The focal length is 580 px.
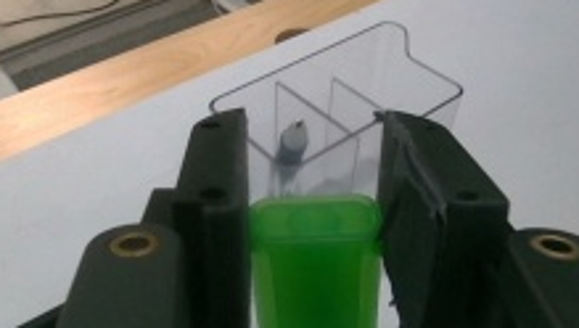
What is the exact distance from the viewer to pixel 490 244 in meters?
0.08

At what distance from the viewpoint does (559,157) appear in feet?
1.33

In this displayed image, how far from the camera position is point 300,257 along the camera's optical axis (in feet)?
0.32

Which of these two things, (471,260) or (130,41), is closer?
(471,260)

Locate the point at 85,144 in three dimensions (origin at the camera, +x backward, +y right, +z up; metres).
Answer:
(-0.400, -0.143, 0.014)

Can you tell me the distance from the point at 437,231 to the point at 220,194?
0.03 meters

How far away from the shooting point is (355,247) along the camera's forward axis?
0.328 ft

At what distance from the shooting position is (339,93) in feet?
1.07

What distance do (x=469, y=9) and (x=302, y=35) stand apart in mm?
168

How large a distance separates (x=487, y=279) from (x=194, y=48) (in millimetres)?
482

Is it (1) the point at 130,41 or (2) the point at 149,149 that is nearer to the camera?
(2) the point at 149,149

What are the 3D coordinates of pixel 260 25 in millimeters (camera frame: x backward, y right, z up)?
(-570, -29, 134)

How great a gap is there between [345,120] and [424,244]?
0.25 meters

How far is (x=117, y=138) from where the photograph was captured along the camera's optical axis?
406mm

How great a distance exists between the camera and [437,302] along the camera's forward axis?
0.281ft

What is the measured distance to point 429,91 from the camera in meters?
0.33
